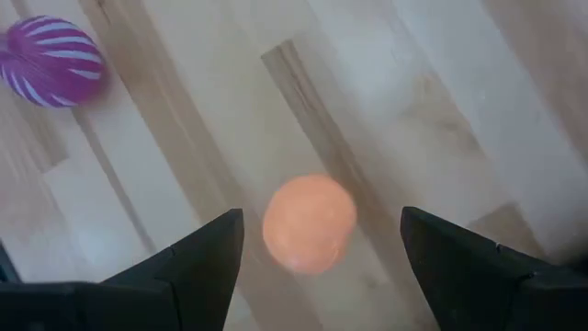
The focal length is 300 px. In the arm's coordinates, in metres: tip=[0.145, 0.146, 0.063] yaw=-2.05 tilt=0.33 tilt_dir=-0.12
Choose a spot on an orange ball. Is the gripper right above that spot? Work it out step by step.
Orange ball: pixel (310, 223)
Going straight down, the gripper lands at: (325, 199)
Offset right in the picture ≈ -0.008 m
Offset up in the picture ≈ -0.012 m
Picture right, in the arm's axes = (cos(yaw), sin(yaw)) = (cos(-2.05), sin(-2.05)) = (-0.461, -0.887)
Picture up, in the arm's axes = (-sin(yaw), cos(yaw)) = (0.887, -0.461)
Move = offset right · picture right + offset up · picture up = -0.008 · (-0.461, -0.887) + (-0.012) · (0.887, -0.461) = (-0.007, 0.013) m
Target = tip + move = (0.145, 0.146) + (-0.007, 0.013) = (0.138, 0.159) m
Length of the move = √((-0.007)² + 0.013²) = 0.015 m
Lined up (within 0.02 m)? 0.015 < 0.02, so yes
